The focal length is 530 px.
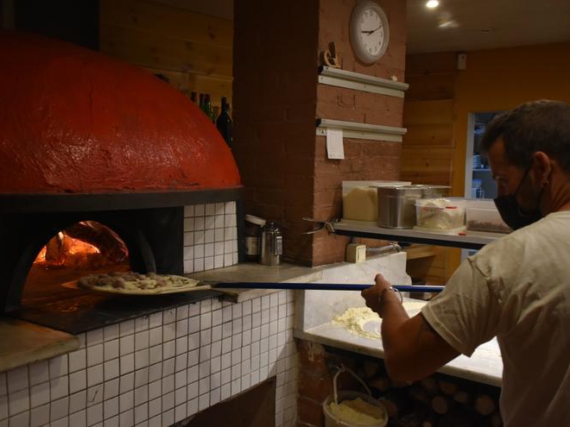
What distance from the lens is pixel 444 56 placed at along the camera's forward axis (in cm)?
570

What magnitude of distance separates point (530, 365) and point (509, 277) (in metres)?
0.22

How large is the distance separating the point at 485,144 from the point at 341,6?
1851mm

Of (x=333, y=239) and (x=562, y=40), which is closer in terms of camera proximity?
(x=333, y=239)

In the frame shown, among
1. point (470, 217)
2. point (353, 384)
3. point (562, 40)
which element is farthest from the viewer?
point (562, 40)

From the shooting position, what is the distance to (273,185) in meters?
3.12

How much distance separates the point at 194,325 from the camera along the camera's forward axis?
229 cm

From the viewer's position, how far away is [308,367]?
291 centimetres

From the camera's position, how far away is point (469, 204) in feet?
8.37

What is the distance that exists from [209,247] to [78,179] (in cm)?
100

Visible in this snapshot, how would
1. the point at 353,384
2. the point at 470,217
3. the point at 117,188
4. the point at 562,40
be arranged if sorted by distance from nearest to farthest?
the point at 117,188 < the point at 470,217 < the point at 353,384 < the point at 562,40

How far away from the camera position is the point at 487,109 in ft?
18.2

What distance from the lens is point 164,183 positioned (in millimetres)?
2072

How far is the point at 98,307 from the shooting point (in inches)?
82.7

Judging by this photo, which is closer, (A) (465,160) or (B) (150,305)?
(B) (150,305)

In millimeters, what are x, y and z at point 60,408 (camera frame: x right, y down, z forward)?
(-774, 674, 1821)

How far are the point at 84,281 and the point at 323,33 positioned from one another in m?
1.78

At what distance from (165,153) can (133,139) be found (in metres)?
0.14

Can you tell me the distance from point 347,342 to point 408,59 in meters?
4.19

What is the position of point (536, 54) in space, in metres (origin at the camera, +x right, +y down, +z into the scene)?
(2.50, -1.58, 5.26)

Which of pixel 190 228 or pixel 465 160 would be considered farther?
pixel 465 160

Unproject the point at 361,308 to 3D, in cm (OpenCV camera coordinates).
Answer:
(46, 57, 317)

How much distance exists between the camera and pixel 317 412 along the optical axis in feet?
9.50
